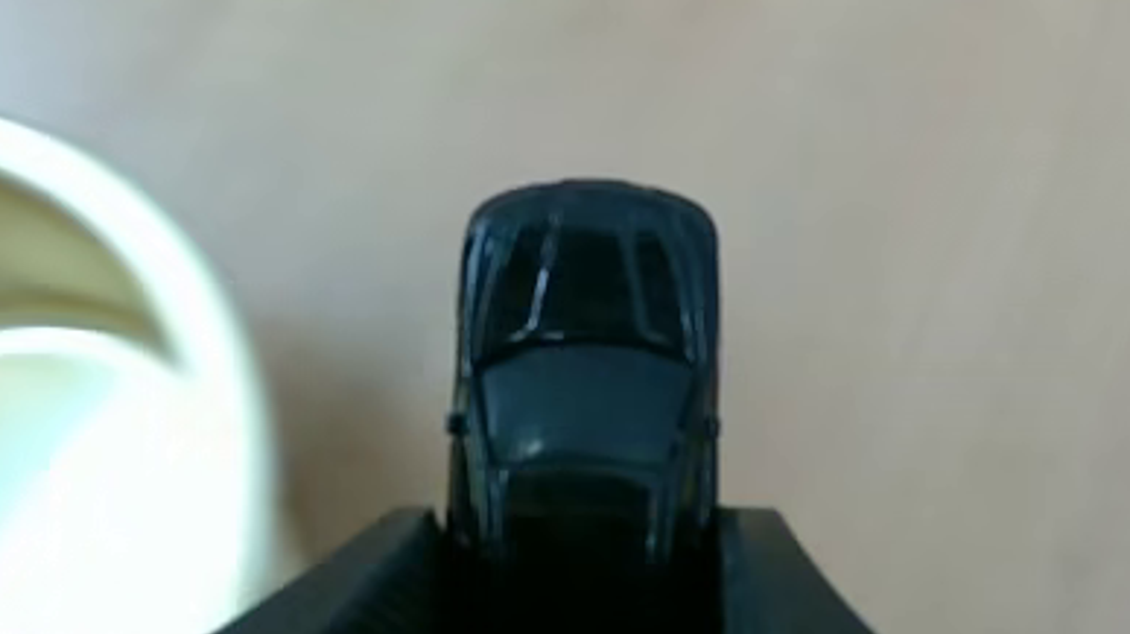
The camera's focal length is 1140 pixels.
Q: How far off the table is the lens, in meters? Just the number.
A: 0.250
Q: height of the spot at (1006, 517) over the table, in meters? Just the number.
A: 0.000
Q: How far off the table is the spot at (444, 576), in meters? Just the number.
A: 0.131
